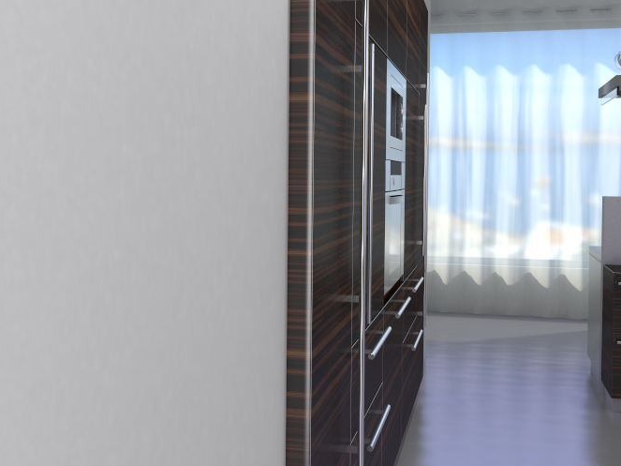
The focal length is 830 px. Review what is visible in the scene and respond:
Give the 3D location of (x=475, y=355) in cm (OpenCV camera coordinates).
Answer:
(131, 97, 670)

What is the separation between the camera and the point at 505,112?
8466 mm

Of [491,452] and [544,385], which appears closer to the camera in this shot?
[491,452]

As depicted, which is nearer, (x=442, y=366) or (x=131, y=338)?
(x=131, y=338)

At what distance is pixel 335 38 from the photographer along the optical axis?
2.19m

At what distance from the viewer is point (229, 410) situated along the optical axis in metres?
1.56

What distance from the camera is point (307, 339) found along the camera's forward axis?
1.99 meters

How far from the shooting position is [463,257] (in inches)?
342

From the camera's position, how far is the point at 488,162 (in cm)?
851

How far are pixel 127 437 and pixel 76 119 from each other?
0.44 metres

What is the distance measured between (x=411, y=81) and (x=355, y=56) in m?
1.89

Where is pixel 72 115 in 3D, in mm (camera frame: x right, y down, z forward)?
(-271, -133, 934)

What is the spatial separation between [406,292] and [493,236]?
454cm

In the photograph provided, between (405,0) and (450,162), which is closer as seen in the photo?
(405,0)

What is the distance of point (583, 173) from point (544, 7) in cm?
171

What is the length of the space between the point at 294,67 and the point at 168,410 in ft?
3.18

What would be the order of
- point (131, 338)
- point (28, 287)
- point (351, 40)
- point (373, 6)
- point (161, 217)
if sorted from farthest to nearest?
point (373, 6), point (351, 40), point (161, 217), point (131, 338), point (28, 287)

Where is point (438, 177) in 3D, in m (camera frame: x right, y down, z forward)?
(1.33, -0.58, 8.65)

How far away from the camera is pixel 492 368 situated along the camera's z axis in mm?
6287

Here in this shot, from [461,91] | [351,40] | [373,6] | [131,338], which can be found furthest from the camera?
[461,91]

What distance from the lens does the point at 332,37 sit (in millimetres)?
2153

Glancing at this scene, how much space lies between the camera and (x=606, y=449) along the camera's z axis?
4472 mm

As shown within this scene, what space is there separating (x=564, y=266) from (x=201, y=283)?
7.60 meters
